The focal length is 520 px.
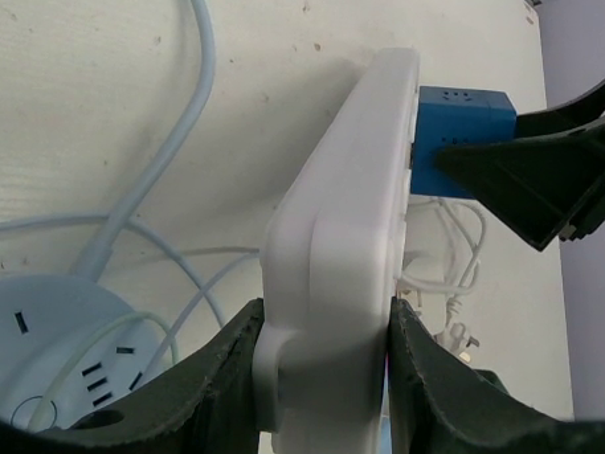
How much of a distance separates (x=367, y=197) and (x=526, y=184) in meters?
0.180

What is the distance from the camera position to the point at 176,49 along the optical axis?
0.276 m

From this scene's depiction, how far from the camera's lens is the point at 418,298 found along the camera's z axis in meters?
0.428

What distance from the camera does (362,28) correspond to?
402mm

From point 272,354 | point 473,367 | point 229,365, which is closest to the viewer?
point 229,365

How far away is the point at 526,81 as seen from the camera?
691 millimetres

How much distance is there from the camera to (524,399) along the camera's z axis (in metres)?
0.585

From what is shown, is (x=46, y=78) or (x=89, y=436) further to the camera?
(x=46, y=78)

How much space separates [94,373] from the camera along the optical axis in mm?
202

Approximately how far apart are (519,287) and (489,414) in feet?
1.912

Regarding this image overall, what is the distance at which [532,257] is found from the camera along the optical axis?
2.120 feet

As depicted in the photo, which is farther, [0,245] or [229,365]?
[0,245]

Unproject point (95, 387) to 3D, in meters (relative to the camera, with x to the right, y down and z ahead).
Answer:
(-0.077, 0.060, 0.202)

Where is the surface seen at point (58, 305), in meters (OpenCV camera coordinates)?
(-0.087, 0.028, 0.196)

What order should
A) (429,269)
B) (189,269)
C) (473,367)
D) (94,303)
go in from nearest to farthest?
(94,303), (189,269), (429,269), (473,367)

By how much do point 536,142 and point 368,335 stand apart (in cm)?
19.4

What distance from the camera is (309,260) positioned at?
116 mm

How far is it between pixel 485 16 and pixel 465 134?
1.225 ft

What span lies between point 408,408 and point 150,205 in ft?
0.643

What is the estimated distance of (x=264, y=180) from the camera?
1.026 ft

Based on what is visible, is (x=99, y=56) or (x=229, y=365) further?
(x=99, y=56)

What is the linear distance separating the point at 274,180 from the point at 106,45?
11.7 cm

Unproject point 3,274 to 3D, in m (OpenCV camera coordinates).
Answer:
(-0.114, 0.018, 0.211)
